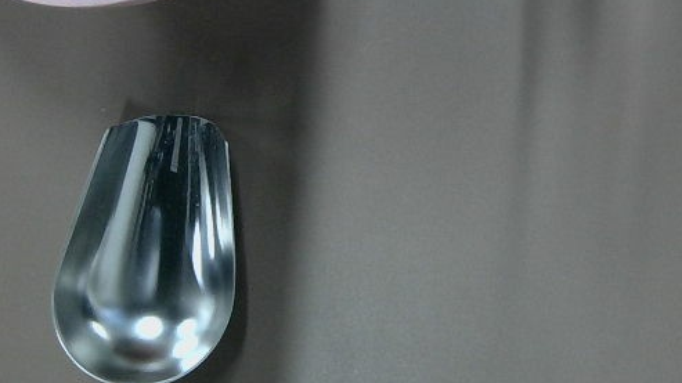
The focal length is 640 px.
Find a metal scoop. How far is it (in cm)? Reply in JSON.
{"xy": [147, 255], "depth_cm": 35.7}
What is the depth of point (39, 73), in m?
0.381
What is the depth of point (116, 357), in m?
0.345
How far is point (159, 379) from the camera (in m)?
0.337
